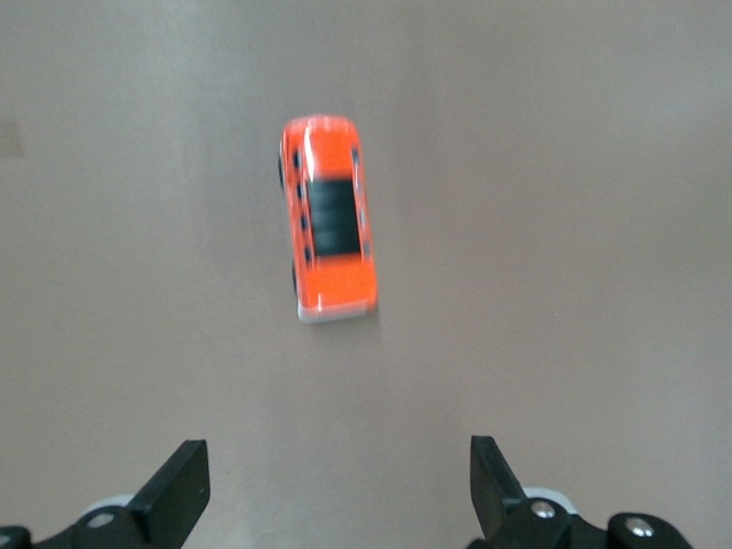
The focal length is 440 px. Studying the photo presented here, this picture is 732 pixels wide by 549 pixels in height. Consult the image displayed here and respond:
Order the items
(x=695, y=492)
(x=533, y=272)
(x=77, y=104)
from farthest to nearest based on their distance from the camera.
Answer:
(x=695, y=492), (x=533, y=272), (x=77, y=104)

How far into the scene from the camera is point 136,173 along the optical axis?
0.285 metres

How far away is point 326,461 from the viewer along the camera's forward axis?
306mm

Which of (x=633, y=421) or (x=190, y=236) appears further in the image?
(x=633, y=421)

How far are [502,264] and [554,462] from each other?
158mm

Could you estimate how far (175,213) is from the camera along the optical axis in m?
0.289

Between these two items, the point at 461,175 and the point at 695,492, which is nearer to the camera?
the point at 461,175

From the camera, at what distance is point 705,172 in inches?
14.58

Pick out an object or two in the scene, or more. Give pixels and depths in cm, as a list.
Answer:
- bus (328, 216): 26.1 cm

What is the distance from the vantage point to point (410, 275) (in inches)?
12.55

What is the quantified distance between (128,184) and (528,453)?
0.341m

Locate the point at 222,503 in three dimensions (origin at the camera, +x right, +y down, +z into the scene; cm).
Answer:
(-9.8, 14.9, 29.2)

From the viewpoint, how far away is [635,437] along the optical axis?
0.353 m

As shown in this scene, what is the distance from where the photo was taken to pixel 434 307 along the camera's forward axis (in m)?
0.322

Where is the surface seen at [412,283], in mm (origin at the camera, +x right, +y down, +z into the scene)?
(31, 3, 319)

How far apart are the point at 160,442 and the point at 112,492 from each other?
4.2 centimetres

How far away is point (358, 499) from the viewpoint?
0.310m

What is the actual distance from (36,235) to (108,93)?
10.1 centimetres
